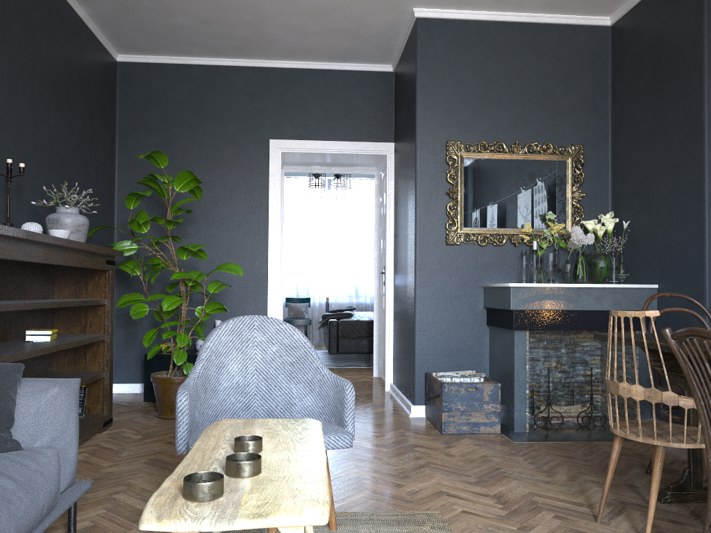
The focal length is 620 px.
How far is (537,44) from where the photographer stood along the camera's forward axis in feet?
15.2

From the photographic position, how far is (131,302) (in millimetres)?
4633

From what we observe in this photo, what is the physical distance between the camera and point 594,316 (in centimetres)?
402

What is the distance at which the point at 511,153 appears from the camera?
15.0 ft

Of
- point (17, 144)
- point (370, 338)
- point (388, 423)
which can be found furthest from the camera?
point (370, 338)

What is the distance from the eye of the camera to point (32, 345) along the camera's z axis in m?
3.24

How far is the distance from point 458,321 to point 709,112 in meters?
2.06

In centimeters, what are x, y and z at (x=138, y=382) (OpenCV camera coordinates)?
(-192, 94, 545)

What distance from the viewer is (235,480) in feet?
3.89

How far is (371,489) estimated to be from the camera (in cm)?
283

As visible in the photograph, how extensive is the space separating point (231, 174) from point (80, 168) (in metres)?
1.32

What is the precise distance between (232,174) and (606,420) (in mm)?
3680

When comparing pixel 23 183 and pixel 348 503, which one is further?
pixel 23 183

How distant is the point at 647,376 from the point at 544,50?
2.49m

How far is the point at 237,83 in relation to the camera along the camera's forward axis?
18.3 ft

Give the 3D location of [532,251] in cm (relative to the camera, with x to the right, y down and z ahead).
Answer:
(127, -18, 442)

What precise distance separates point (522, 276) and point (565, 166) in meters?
0.90

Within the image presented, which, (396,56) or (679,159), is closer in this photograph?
(679,159)

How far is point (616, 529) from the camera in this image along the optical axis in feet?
7.81

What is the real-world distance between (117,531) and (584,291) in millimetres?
3046

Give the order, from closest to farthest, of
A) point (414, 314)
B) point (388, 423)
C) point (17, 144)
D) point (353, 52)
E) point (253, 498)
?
point (253, 498) → point (17, 144) → point (388, 423) → point (414, 314) → point (353, 52)

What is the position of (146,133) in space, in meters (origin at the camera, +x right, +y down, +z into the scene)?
(-1.87, -1.28, 5.51)

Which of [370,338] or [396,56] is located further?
[370,338]
